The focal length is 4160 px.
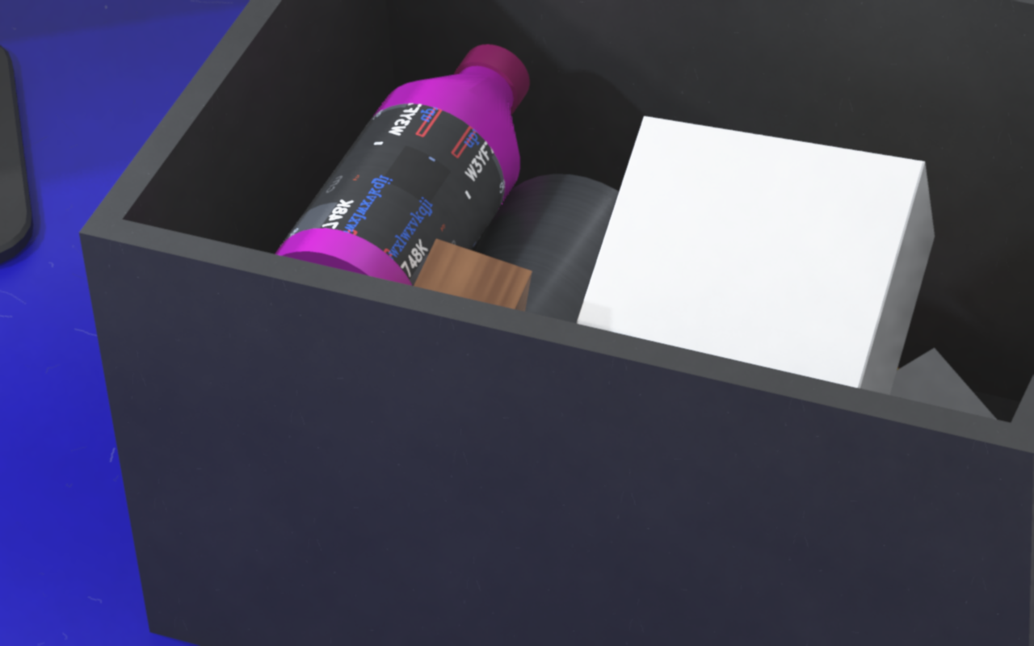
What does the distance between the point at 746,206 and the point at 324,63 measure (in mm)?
215

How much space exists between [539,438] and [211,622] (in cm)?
21.9

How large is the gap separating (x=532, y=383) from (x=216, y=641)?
24.6cm

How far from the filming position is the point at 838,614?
1.561m

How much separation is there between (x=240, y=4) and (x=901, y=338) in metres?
0.527

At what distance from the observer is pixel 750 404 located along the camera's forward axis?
4.941 ft

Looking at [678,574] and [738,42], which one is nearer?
[678,574]

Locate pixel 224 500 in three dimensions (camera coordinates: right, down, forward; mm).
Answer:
(-117, 71, 1660)

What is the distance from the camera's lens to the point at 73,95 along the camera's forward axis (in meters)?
2.011

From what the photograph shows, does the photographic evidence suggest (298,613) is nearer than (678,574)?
No

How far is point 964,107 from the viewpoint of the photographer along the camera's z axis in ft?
5.600

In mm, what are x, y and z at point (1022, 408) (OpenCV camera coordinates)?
(180, 31, 1483)

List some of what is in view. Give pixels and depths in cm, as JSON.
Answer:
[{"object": "bottle", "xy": [419, 173], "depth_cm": 166.1}]

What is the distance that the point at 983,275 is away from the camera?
5.784 feet

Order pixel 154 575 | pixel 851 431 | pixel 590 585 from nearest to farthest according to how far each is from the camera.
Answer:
pixel 851 431
pixel 590 585
pixel 154 575

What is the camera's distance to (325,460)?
162.0cm

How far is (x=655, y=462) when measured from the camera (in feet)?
5.072

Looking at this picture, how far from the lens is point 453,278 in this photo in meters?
1.601
